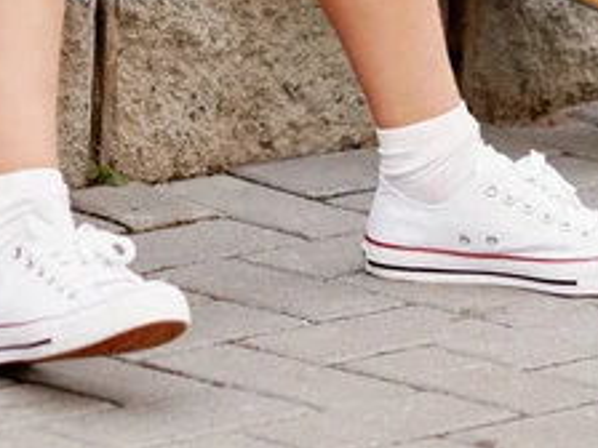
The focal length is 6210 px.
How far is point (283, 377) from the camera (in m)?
7.320
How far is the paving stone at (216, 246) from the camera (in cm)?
836.7
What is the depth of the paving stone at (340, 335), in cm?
765.2
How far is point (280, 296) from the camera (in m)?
7.988
